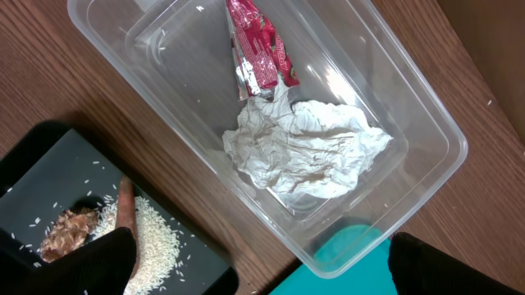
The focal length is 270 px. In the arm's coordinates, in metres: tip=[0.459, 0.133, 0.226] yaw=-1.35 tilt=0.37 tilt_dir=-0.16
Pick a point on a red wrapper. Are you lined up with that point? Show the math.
Red wrapper: at (261, 58)
Where the gripper would land: (236, 160)
Offset right in the picture ≈ 0.025 m
Offset up in the picture ≈ 0.105 m
Picture right, in the arm's axes = (cos(yaw), sin(yaw)) = (cos(-1.35), sin(-1.35)) = (0.219, -0.976)
Picture up, in the arm's axes = (-sin(yaw), cos(yaw)) = (0.976, 0.219)
Move = offset right · picture right + offset up · picture up = 0.025 · (0.219, -0.976) + 0.105 · (0.976, 0.219) = (0.108, -0.001) m
New position = tip + move = (0.459, 0.133) + (0.108, -0.001) = (0.567, 0.132) m
Length of the move = √(0.108² + (-0.001)²) = 0.108 m
Lined up (within 0.02 m)? 0.108 ≥ 0.02, so no
